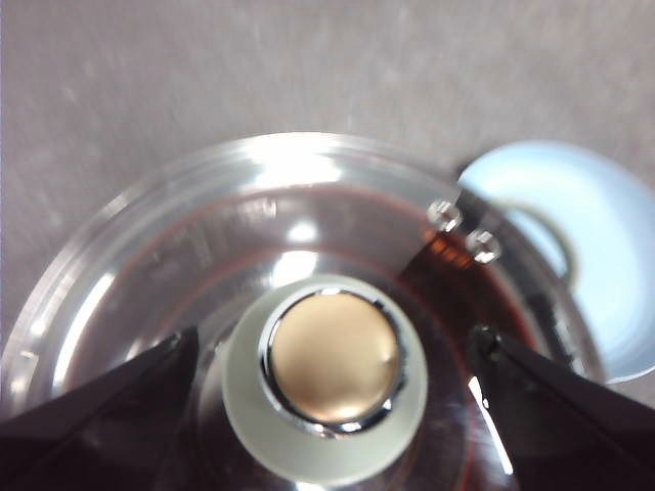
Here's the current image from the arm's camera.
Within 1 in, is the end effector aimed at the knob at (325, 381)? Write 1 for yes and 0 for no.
1

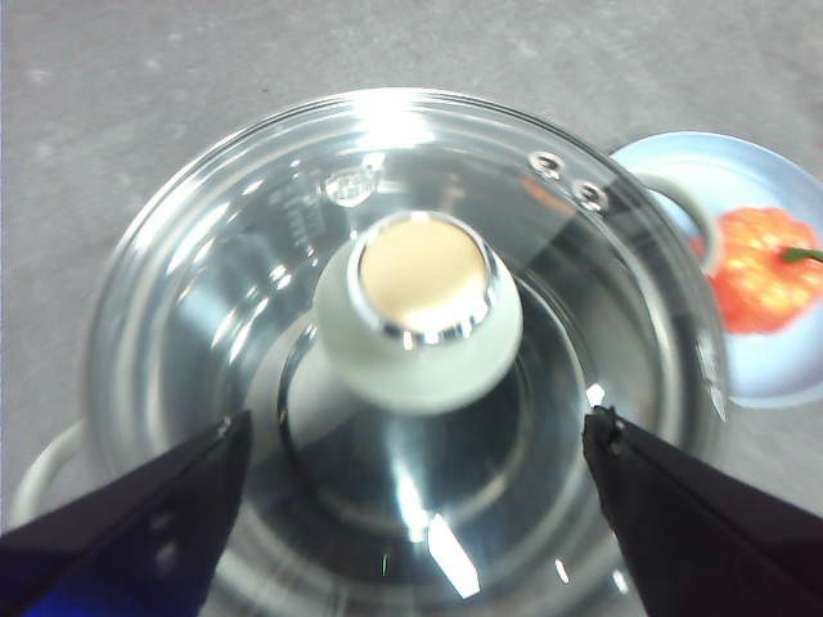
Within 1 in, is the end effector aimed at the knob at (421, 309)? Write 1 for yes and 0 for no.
1

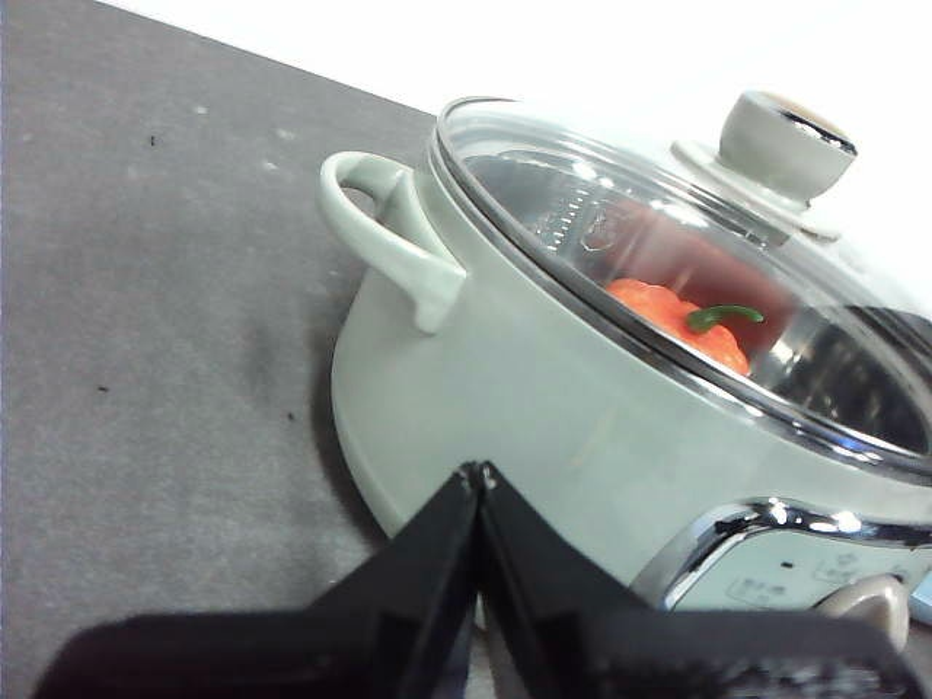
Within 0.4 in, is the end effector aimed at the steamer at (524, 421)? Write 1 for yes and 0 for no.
0

